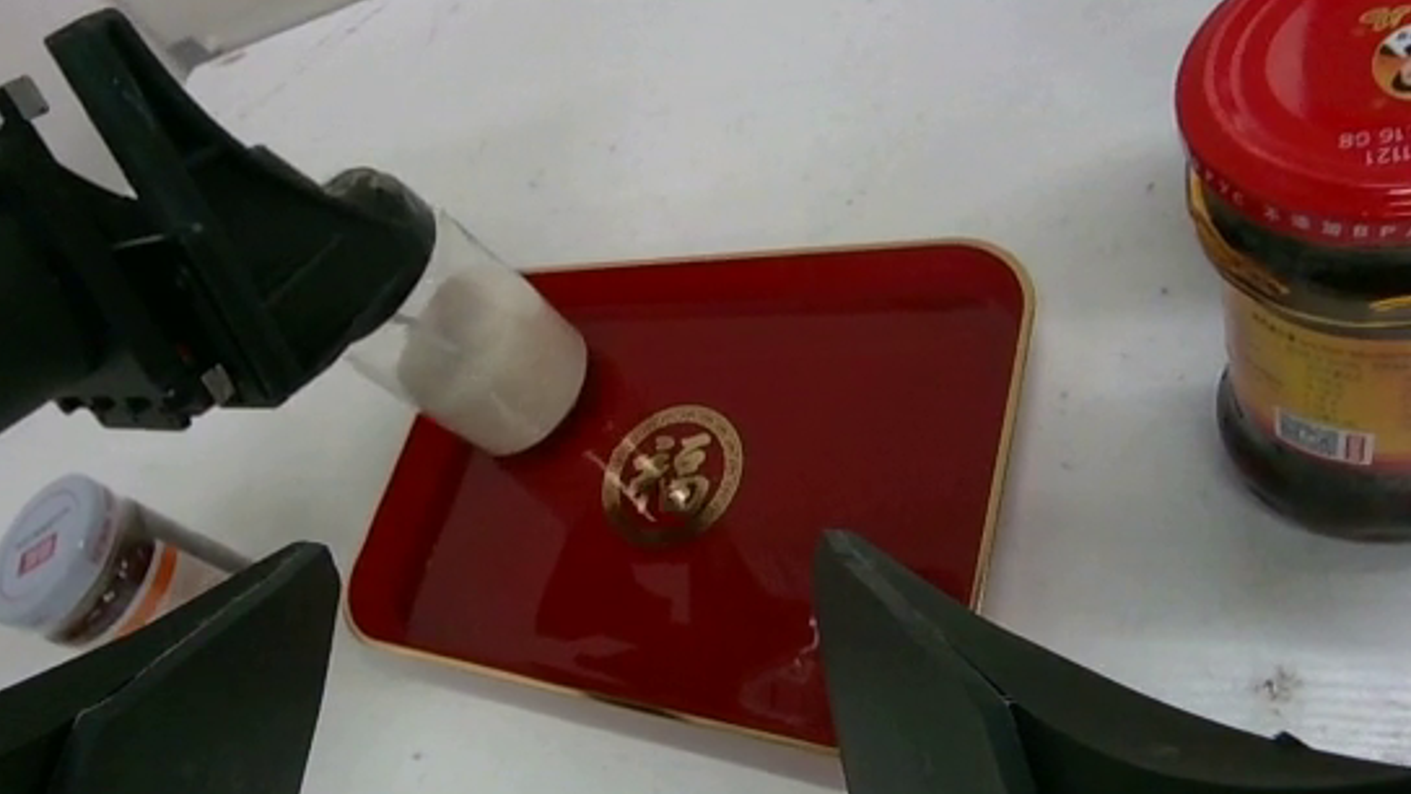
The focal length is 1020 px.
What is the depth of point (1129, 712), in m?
0.081
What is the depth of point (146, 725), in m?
0.089
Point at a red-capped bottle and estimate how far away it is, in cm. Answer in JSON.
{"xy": [1324, 237], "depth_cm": 16.1}
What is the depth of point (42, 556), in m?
0.379
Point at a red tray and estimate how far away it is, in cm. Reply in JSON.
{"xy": [849, 406], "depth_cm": 33.8}
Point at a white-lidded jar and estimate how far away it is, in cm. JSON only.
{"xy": [73, 556], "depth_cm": 37.1}
